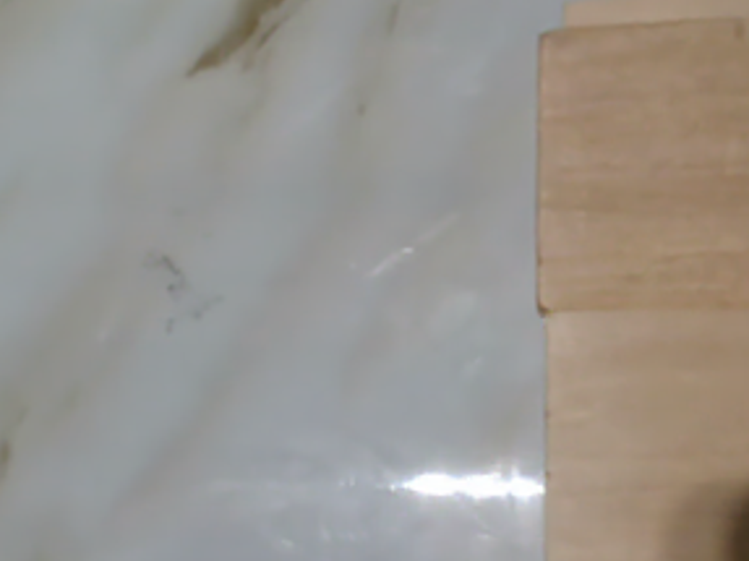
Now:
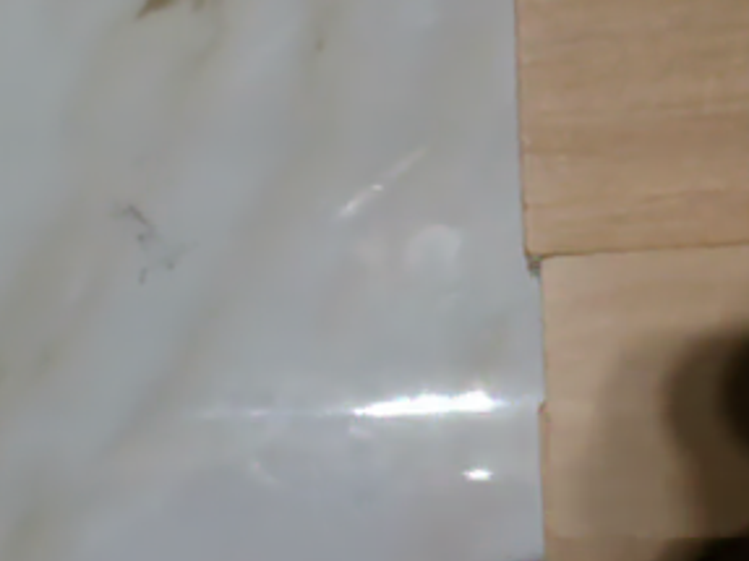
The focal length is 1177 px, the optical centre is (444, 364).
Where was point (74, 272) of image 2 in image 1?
[103, 319]
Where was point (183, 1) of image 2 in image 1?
[233, 62]
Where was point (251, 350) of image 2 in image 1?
[271, 407]
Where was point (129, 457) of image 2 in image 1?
[140, 508]
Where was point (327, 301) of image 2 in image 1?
[350, 362]
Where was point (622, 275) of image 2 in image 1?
[634, 333]
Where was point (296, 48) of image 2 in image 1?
[337, 112]
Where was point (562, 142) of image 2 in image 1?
[580, 196]
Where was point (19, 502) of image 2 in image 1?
[28, 546]
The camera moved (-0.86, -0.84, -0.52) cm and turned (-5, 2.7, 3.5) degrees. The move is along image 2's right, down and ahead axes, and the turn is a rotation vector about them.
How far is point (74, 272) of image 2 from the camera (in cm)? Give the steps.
In image 1: (103, 319)
Lens distortion: small
With the camera's turn undone = (103, 319) rotated by (5, -2.7, -3.5) degrees = (34, 237)
Disparity in x = 34 - 74 = -40 px
Pixels from centre = 34 - 444 = -410 px
Depth = (focal length × move right - pixels from centre × move ahead) / disparity = (1177 × (-0.86) - (-410) × (-0.52)) / (-40) = (-1012.22 - 213.2) / (-40) = -1225.42 / (-40) = 30.6 cm
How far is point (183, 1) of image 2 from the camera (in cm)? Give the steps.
In image 1: (233, 62)
Lens distortion: small
With the camera's turn undone = (233, 62) rotated by (5, -2.7, -3.5) degrees = (147, -38)
Disparity in y = -38 - 1 = -39 px
Pixels from centre = -38 - 364 = -402 px
Depth = (focal length × move down - pixels from centre × move ahead) / disparity = (1177 × (-0.84) - (-402) × (-0.52)) / (-39) = (-988.68 - 209.04) / (-39) = -1197.72 / (-39) = 30.7 cm
